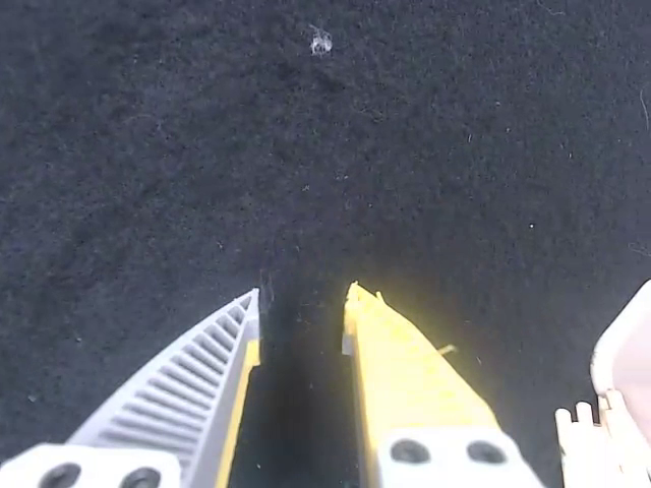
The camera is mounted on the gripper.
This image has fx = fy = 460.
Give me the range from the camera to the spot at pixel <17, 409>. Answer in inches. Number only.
4.9
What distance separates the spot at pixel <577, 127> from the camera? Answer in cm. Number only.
20.5
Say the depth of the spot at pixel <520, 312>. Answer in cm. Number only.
18.7
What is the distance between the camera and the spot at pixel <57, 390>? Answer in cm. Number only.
12.8
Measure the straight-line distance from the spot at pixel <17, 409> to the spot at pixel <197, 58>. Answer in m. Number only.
0.114
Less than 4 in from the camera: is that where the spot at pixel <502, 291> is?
no
